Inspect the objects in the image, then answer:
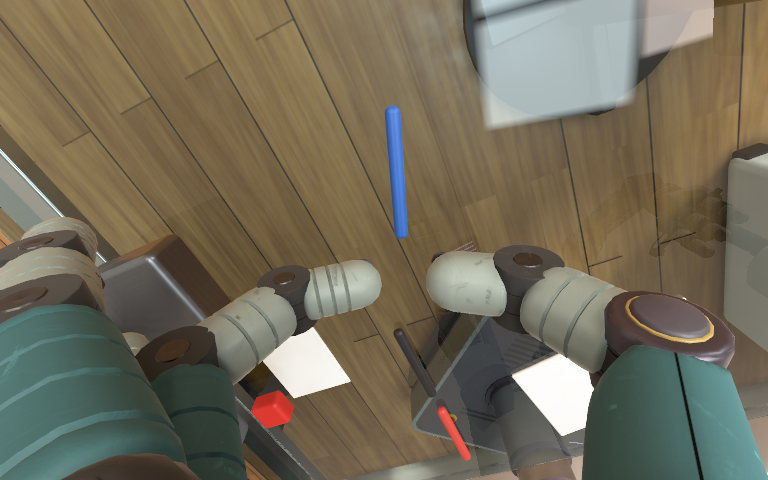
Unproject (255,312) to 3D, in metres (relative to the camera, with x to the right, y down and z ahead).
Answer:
(-0.055, 0.031, 0.145)

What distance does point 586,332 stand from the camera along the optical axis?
0.413 ft

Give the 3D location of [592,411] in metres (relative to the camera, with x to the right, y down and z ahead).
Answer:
(0.061, 0.051, 0.101)

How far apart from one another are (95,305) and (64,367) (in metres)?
0.043

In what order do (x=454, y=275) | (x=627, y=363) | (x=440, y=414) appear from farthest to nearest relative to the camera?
(x=440, y=414) → (x=454, y=275) → (x=627, y=363)

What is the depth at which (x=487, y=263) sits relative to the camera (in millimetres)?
160

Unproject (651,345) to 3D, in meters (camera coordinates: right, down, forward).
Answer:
(0.083, 0.033, 0.106)

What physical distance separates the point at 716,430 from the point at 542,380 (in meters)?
0.423

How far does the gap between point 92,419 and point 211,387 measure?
2.23 inches

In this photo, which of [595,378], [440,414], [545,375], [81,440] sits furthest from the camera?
[440,414]

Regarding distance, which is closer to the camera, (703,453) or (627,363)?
(703,453)

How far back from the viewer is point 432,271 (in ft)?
0.554

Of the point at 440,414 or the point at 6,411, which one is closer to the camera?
the point at 6,411

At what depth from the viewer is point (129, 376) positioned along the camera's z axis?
7.5cm

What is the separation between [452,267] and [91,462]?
13.6 cm

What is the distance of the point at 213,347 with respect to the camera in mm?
127

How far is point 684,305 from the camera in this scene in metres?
0.115

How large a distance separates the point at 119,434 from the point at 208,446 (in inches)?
1.68

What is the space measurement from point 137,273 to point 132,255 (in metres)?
0.026

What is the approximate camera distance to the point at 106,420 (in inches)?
2.39

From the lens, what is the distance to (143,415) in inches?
2.58

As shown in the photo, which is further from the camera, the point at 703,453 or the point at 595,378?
the point at 595,378

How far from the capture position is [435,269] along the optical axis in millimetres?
168
